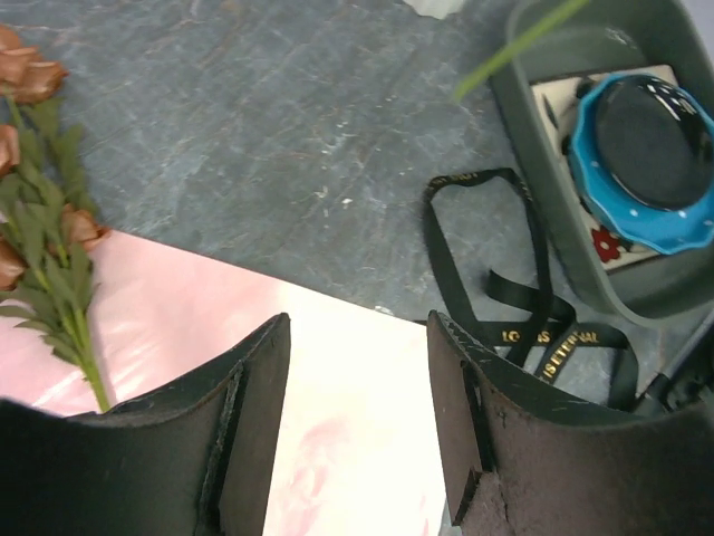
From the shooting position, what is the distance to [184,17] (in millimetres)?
394

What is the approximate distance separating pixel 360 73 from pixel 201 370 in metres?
0.40

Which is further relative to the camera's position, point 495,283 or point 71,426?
point 495,283

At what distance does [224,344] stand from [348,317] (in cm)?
10.8

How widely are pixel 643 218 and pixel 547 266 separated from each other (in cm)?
11.4

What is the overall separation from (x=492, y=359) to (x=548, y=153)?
0.36m

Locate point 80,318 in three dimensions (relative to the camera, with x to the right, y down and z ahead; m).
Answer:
(-0.205, 0.036, 0.314)

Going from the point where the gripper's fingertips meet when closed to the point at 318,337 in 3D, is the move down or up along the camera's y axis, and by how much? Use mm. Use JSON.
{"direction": "down", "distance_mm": 41}

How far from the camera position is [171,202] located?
0.37 metres

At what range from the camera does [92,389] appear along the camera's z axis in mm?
329

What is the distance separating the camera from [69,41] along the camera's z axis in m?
0.36

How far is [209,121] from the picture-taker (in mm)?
386

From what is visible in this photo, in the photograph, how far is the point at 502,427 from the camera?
71 mm

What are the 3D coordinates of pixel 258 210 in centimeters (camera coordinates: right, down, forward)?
(-9.3, -5.2, 38.6)

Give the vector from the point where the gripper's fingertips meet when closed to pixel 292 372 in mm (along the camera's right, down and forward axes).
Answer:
(-58, 69, 222)

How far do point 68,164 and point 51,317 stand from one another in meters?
0.12

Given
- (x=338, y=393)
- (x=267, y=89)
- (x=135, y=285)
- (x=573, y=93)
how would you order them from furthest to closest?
(x=573, y=93), (x=267, y=89), (x=338, y=393), (x=135, y=285)

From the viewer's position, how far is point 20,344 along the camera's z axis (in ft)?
1.05

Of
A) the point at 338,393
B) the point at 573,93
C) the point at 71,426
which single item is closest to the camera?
the point at 71,426

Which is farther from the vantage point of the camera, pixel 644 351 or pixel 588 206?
pixel 644 351

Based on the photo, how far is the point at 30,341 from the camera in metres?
0.32

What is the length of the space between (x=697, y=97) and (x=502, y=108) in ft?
0.78

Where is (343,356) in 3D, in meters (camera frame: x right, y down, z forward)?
(-0.018, 0.077, 0.385)

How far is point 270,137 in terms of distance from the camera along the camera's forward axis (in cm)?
39.9

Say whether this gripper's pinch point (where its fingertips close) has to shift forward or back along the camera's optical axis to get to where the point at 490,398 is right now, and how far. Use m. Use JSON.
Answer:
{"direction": "back", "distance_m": 0.068}

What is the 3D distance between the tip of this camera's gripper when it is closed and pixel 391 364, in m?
0.26

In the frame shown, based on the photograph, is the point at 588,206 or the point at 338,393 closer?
the point at 338,393
